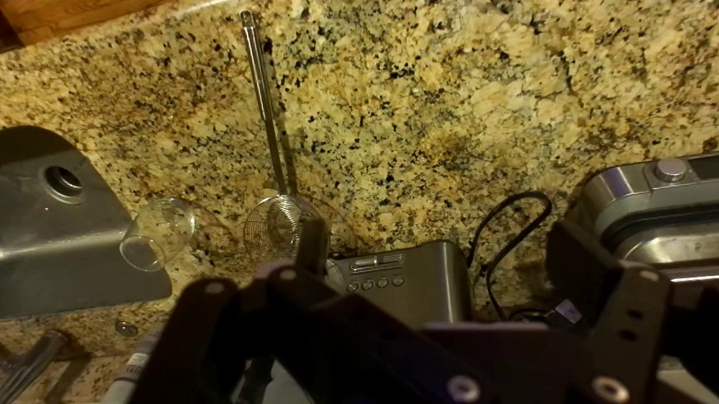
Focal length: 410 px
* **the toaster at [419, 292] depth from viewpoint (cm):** 57.7
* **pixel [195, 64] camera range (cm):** 54.5
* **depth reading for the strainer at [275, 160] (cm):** 59.0
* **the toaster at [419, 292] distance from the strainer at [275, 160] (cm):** 27.7
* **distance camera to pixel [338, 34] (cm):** 50.4
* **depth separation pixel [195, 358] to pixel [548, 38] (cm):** 39.9
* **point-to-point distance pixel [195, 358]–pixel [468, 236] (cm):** 61.0
